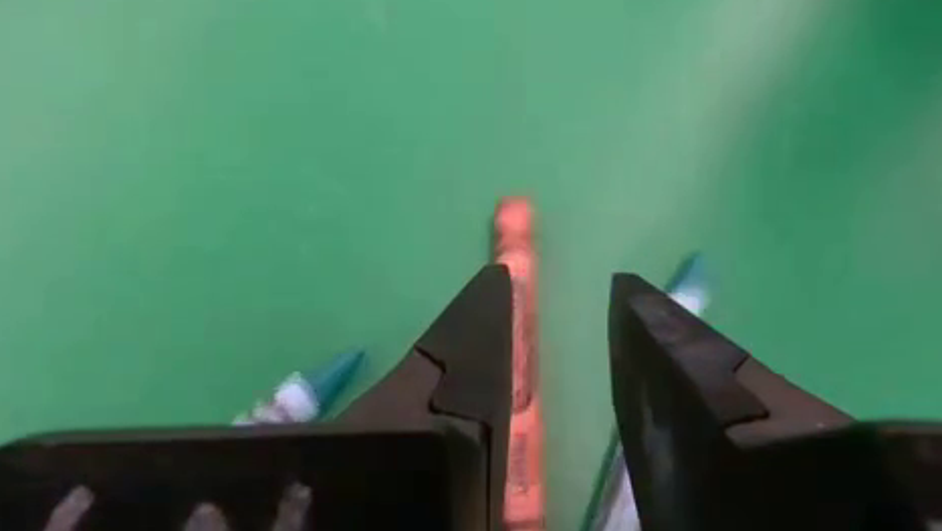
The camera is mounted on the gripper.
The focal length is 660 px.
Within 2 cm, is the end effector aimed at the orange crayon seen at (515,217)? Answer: yep
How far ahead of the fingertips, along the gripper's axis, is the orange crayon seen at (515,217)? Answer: 1.9 in
